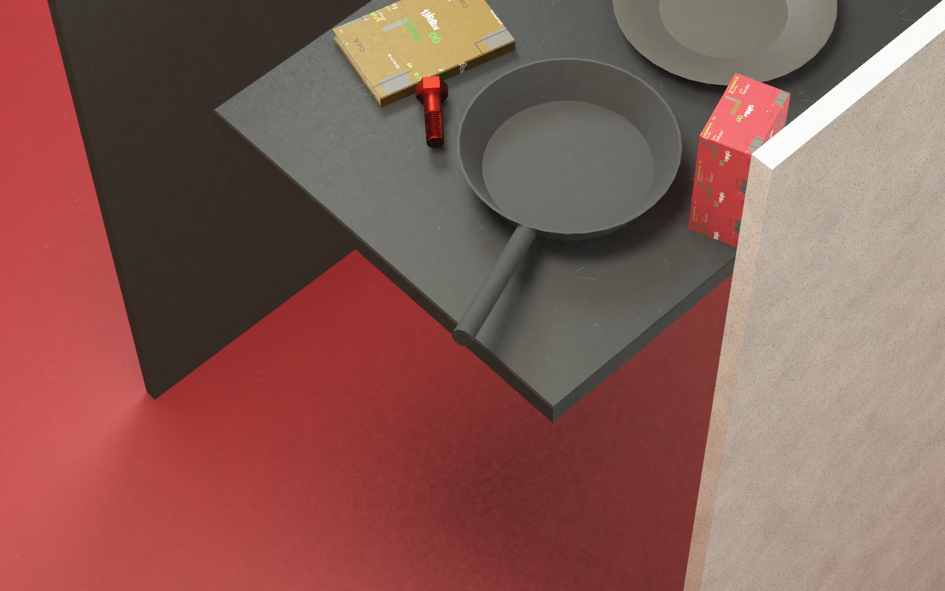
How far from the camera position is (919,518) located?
2.606 m

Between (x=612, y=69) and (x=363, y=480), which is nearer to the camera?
(x=612, y=69)

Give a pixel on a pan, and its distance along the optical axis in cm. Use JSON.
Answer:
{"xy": [562, 159], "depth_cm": 231.5}

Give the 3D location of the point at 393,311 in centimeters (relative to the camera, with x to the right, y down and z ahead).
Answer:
(-12.4, 2.5, 333.0)

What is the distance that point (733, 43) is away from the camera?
2407 millimetres

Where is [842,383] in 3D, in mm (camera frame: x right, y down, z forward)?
(349, 83, 2015)

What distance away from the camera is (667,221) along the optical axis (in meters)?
2.271

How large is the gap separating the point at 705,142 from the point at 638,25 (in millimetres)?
313

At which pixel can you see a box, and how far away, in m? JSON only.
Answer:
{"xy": [731, 154], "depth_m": 2.136}

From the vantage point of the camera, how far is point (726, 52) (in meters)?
2.400

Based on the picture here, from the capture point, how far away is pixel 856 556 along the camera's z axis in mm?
2489

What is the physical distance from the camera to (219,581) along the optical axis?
10.059ft

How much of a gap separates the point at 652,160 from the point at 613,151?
0.043 metres

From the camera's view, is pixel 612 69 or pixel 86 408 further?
pixel 86 408

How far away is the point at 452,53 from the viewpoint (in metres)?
2.388

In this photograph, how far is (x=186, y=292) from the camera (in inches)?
122.71

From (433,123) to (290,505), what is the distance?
0.981m

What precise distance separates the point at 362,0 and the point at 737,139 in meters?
0.974

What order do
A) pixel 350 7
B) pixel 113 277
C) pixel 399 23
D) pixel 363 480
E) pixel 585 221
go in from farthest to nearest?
pixel 113 277 → pixel 363 480 → pixel 350 7 → pixel 399 23 → pixel 585 221
